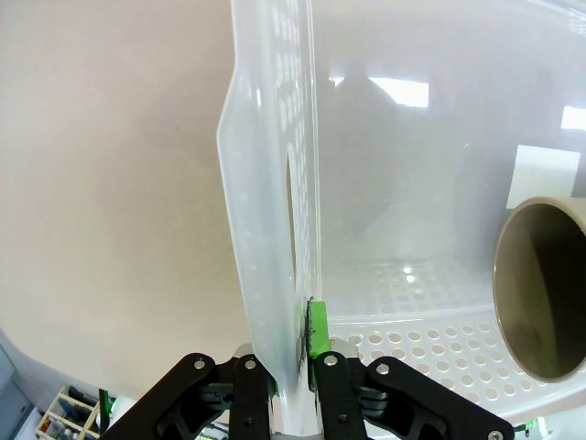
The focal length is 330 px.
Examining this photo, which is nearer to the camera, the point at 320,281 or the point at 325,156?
the point at 325,156

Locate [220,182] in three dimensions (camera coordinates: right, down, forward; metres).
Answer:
(-0.040, -0.023, 0.182)

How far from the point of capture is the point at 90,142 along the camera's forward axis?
179mm

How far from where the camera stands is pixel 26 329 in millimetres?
316

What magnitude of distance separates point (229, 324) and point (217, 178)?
113mm

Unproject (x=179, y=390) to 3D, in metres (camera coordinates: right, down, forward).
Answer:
(-0.034, 0.050, 0.087)

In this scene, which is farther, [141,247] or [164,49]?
[141,247]

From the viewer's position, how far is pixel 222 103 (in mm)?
160

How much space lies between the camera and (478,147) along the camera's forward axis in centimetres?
15.5

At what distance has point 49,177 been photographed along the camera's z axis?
0.197m

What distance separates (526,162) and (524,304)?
0.282ft

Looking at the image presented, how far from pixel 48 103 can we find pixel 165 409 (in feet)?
0.669

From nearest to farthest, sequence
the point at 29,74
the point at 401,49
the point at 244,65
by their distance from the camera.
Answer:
the point at 244,65 → the point at 401,49 → the point at 29,74

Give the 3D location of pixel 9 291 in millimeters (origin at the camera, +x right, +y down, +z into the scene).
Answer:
(-334, 80, 283)

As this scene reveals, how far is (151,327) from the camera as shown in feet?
0.830

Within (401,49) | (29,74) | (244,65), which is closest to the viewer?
(244,65)

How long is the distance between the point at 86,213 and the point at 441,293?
0.251 meters

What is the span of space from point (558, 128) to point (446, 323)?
0.142 meters

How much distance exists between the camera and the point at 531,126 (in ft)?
0.470

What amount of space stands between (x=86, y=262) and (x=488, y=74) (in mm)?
299

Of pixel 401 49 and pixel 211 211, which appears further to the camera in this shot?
pixel 211 211

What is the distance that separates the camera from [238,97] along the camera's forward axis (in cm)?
6.7

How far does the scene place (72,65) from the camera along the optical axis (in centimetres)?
15.5
